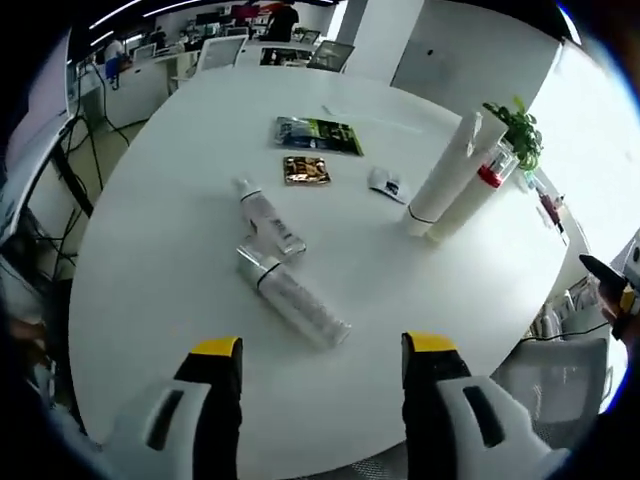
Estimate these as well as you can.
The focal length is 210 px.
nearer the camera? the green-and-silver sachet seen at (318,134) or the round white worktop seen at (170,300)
the round white worktop
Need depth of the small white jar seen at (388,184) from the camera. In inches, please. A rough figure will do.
12 inches
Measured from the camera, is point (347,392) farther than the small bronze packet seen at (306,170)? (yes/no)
no
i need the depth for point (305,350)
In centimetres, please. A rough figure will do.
16 centimetres
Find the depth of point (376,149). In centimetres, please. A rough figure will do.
38 centimetres
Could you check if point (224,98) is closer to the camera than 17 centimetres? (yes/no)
no
